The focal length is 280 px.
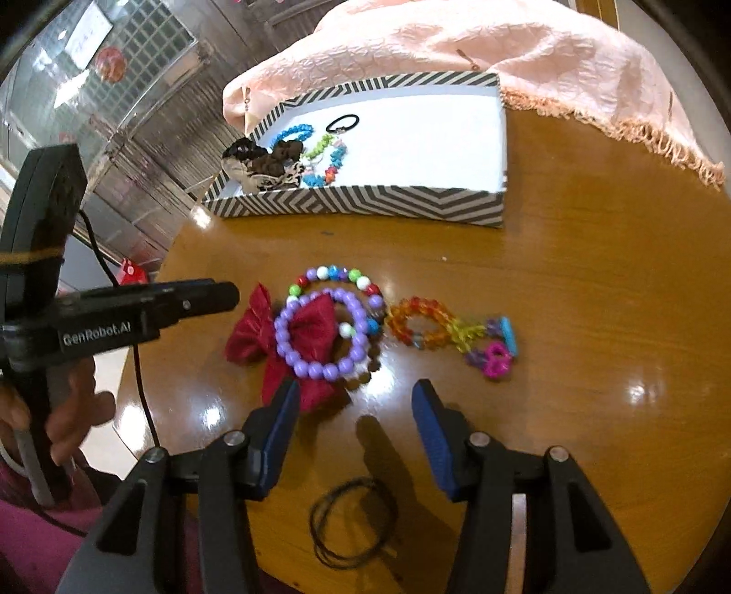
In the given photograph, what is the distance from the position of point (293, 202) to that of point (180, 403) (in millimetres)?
219

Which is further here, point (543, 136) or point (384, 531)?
point (543, 136)

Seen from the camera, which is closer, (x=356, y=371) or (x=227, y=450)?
(x=227, y=450)

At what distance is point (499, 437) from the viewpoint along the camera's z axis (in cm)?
12.5

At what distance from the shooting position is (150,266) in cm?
201.4

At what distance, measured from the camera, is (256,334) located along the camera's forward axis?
19.7 centimetres

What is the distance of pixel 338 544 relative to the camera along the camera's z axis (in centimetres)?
12.7

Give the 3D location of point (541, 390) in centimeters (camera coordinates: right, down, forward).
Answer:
(10.4, 4.4, 12.6)

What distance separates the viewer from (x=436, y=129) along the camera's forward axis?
9.40 inches

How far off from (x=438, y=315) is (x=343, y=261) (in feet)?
0.292

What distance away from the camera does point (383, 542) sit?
4.75 inches

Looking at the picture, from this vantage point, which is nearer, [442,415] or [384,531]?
[442,415]

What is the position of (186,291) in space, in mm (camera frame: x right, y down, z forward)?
(-93, -11, 135)

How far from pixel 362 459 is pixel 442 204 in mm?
172

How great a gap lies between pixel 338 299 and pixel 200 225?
28.2 cm

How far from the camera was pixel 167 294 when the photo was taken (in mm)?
119

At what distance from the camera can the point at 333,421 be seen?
0.164m

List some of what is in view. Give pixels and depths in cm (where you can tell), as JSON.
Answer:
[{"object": "mixed-colour bead bracelet", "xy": [336, 276]}, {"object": "orange-yellow chain", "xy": [438, 329]}, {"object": "pink fringed cloth", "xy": [502, 50]}, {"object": "striped tray", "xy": [365, 205], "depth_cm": 21.0}, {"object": "purple bead bracelet", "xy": [322, 336]}]
